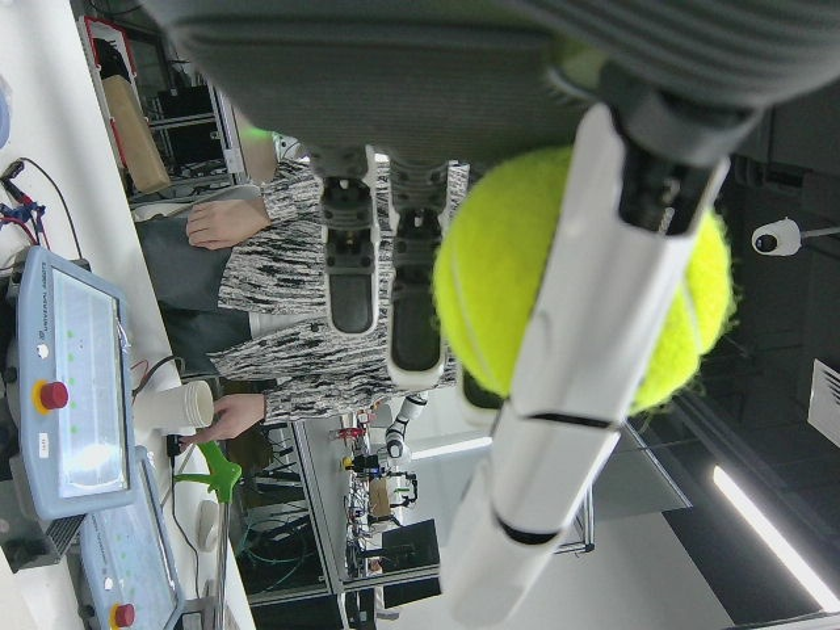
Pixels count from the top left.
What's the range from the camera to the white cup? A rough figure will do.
It's 1013 mm away.

